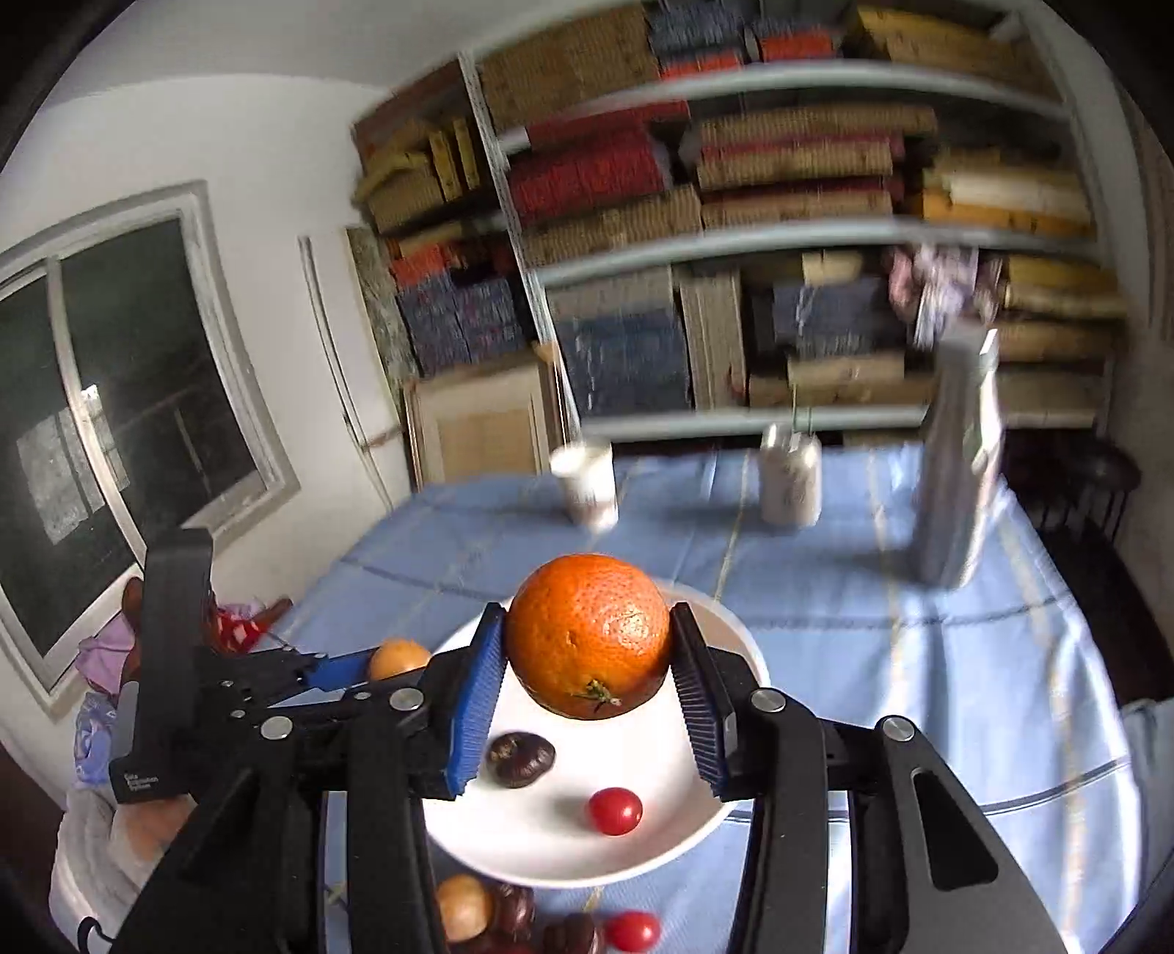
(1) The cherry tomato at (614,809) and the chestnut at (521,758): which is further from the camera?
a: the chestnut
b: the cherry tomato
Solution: a: the chestnut
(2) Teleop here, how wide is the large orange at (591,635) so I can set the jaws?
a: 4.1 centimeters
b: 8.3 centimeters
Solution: a: 4.1 centimeters
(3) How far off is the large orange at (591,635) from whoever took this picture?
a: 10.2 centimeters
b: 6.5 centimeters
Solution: a: 10.2 centimeters
